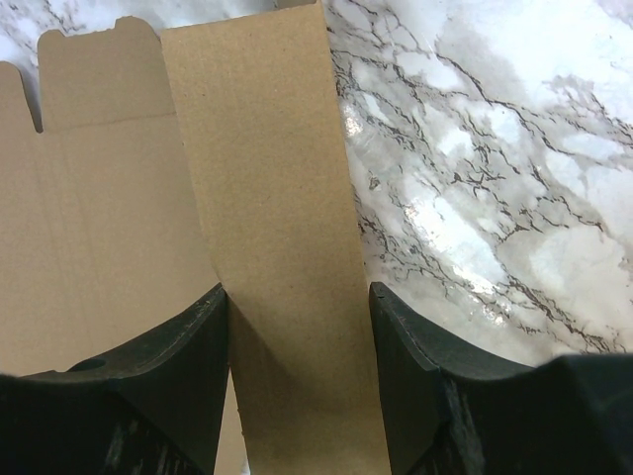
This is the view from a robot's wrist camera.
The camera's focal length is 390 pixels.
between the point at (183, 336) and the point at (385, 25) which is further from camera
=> point at (385, 25)
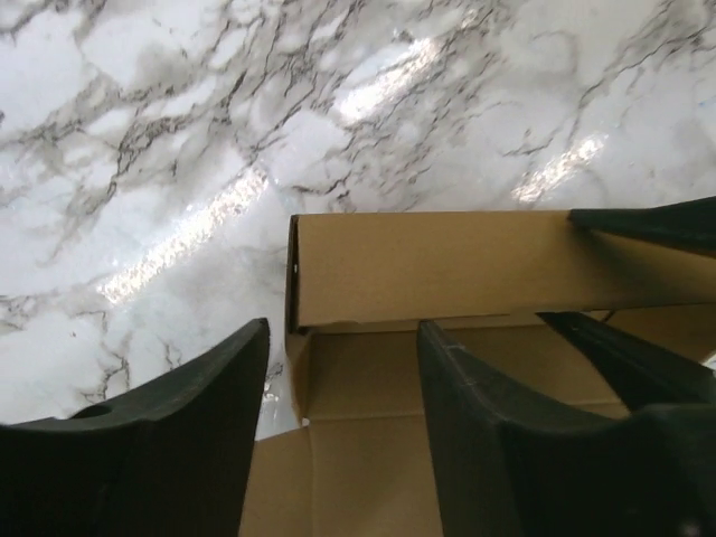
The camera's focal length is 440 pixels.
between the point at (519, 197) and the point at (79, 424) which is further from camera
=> point at (519, 197)
